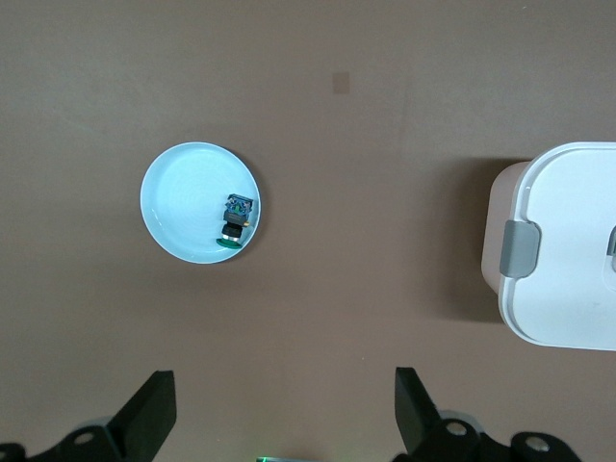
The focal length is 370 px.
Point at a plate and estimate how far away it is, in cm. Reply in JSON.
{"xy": [184, 192], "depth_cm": 57.6}
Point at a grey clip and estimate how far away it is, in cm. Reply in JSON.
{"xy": [521, 249], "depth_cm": 41.3}
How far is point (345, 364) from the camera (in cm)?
62.2
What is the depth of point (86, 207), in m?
0.59
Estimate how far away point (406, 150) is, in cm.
54.7
